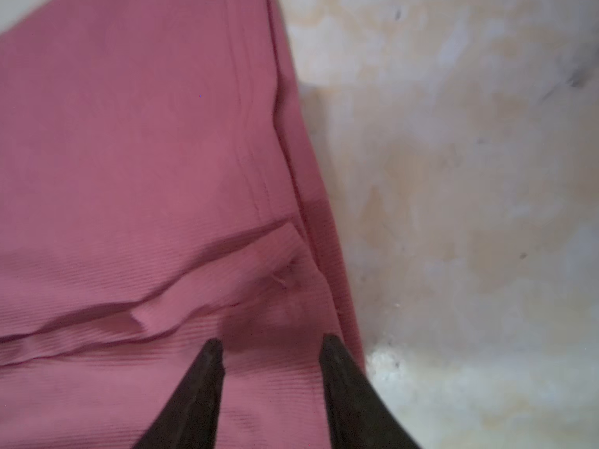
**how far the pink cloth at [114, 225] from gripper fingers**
About 8.5 cm

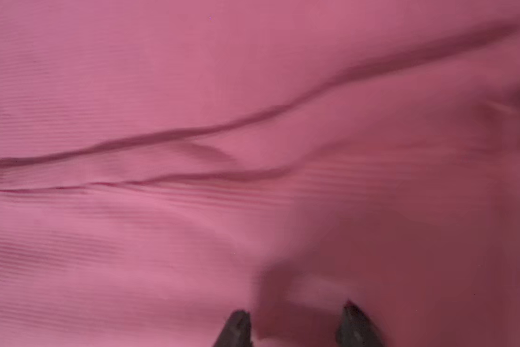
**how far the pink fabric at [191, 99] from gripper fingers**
About 7.5 cm

